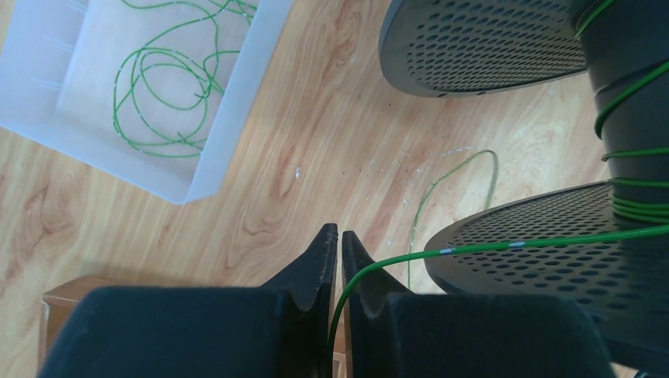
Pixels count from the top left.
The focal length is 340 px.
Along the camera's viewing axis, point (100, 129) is 30.9 cm out.
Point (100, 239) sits 32.4 cm from the camera.
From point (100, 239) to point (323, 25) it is 28.9 cm.
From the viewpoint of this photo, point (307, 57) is 29.3 cm away.
